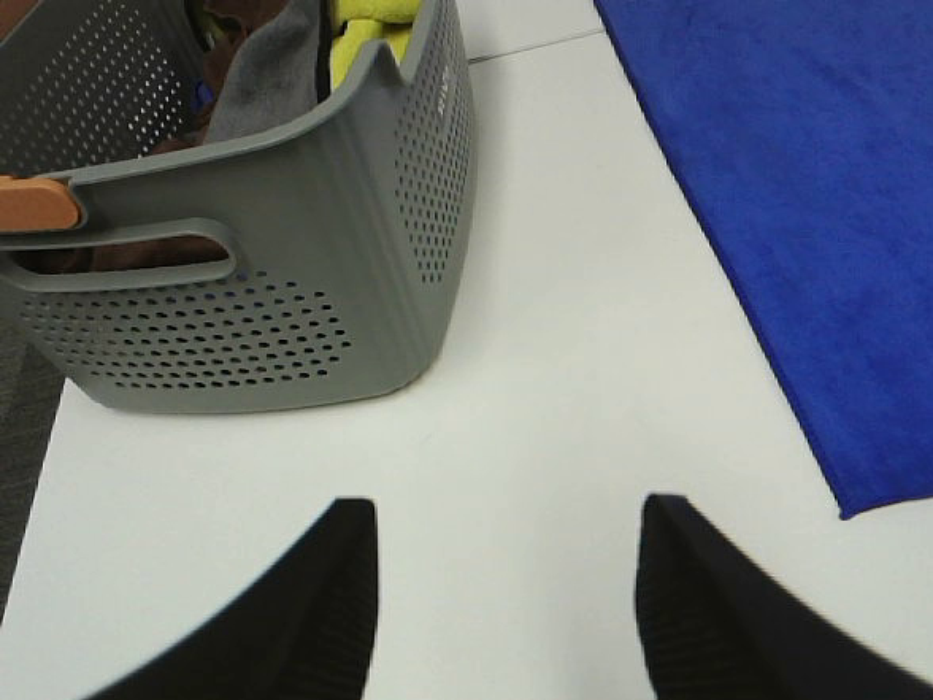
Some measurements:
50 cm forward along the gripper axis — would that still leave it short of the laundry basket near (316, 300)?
no
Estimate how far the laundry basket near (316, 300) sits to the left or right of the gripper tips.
left by 9.1 cm
